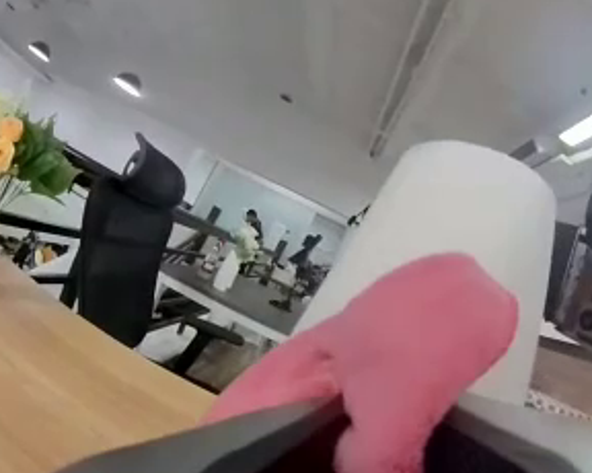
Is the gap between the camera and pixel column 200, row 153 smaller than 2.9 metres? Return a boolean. false
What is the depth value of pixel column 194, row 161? 5.39 metres
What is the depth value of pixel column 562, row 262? 0.21 metres
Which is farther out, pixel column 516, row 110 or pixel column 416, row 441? pixel column 516, row 110
